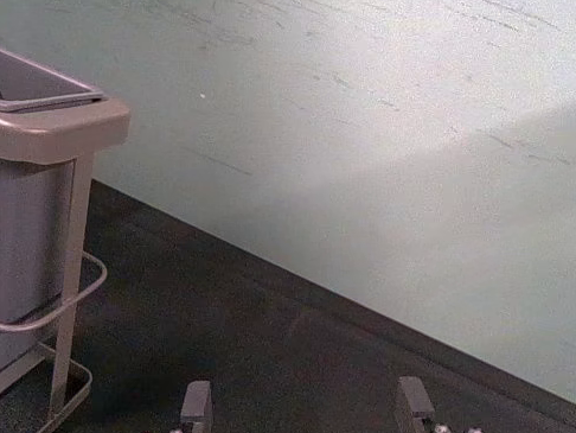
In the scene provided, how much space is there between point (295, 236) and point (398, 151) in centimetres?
22.0

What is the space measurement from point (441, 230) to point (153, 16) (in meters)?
0.56

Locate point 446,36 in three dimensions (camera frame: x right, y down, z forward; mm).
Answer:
(209, -238, 624)

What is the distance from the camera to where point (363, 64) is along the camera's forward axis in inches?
26.15

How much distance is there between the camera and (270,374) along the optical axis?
12.45 inches

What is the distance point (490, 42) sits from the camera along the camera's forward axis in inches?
24.13

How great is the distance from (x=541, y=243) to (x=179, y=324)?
570 mm

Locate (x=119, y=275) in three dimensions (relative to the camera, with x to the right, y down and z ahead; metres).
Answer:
(-0.132, 0.046, 0.359)

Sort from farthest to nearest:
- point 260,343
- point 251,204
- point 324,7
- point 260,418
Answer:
point 251,204 > point 324,7 > point 260,343 > point 260,418

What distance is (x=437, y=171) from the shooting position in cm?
68.8

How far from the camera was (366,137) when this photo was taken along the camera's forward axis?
69.8cm

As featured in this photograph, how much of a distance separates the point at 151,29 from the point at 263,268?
500 millimetres

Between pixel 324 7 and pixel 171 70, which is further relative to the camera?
pixel 171 70

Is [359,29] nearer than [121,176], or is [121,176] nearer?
[359,29]

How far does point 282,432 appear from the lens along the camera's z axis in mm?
278

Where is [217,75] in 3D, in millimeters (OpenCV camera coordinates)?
(-110, -220, 728)

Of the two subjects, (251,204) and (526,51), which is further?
(251,204)

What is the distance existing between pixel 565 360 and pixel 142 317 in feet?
2.27

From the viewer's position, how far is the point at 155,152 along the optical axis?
2.652 feet

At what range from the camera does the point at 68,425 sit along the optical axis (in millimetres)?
235

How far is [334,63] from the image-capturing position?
674 millimetres

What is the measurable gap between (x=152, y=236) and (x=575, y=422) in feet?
1.26

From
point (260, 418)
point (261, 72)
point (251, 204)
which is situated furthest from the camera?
point (251, 204)
